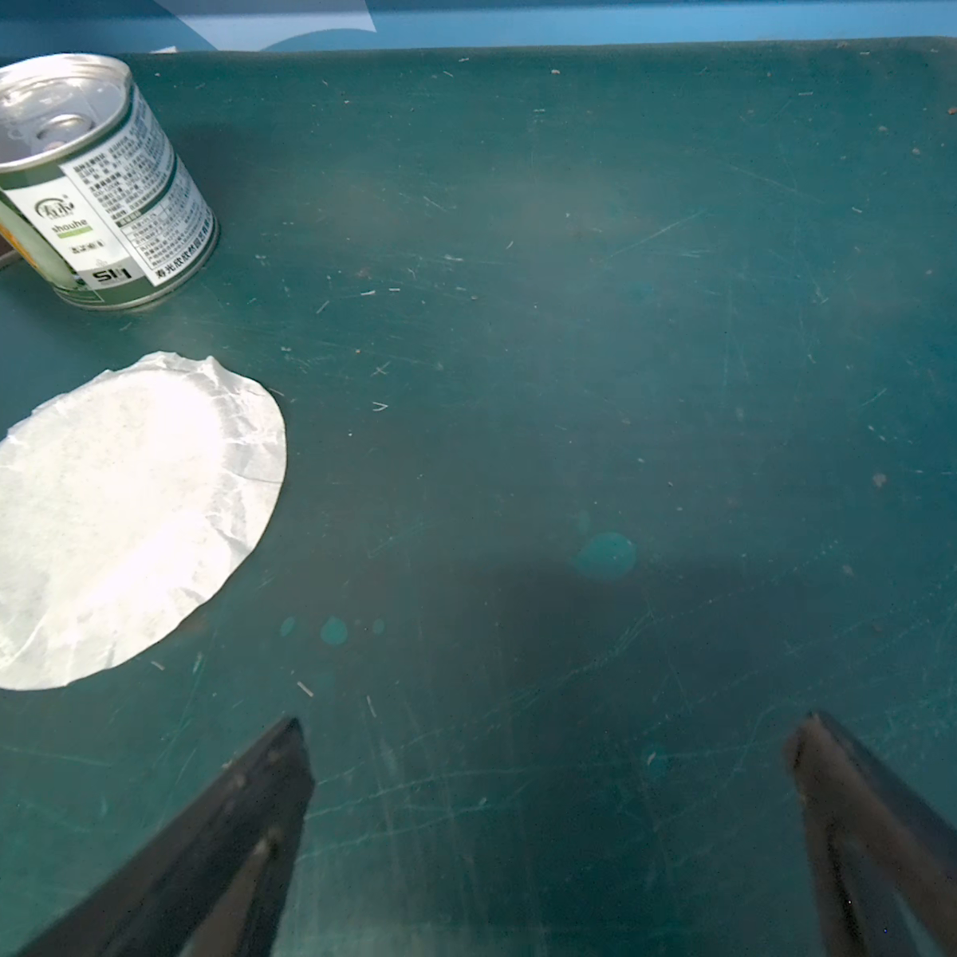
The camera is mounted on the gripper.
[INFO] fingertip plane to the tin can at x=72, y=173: 0.158m
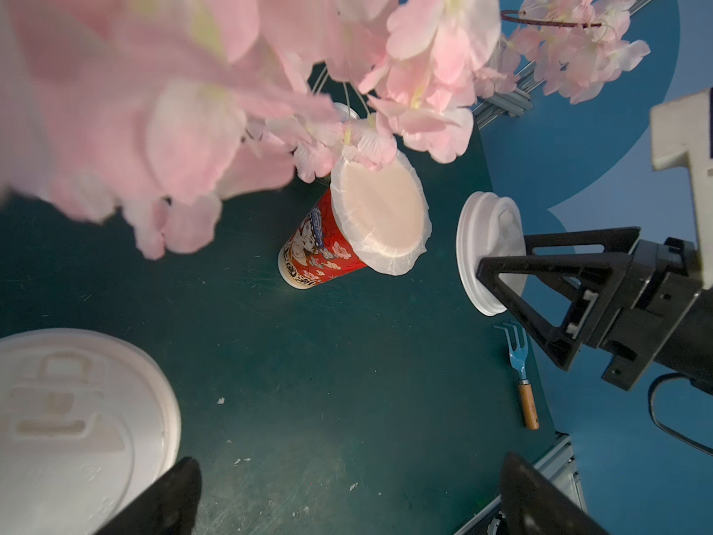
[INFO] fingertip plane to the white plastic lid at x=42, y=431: 0.016m
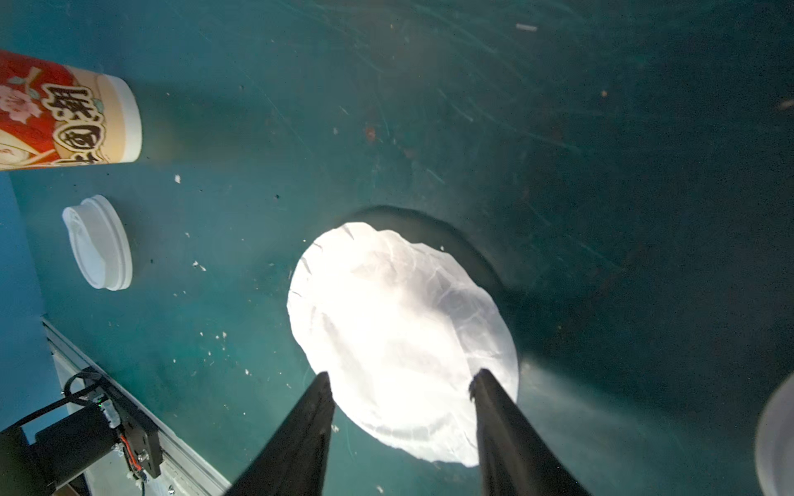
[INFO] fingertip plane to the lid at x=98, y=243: 0.157m
